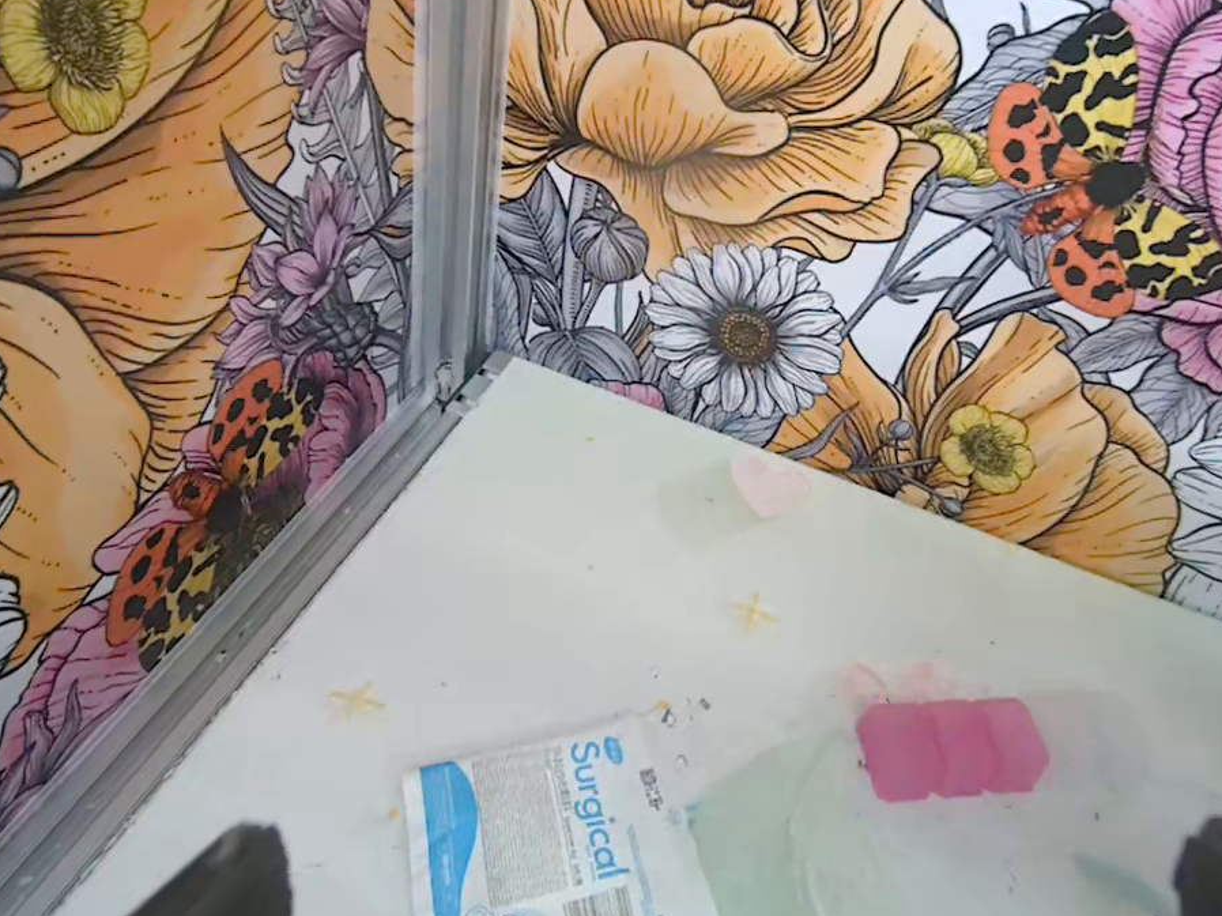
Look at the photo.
> Seen from the camera, in which direction would pushing the pink block at (950, 746) sideways first bring it nearer to the white-and-blue Surgical packet at (553, 873): right or left?
left
> Which direction, right or left as seen in the image, should the pink block at (950, 746) be nudged to get it farther from the white-and-blue Surgical packet at (553, 873)?
right
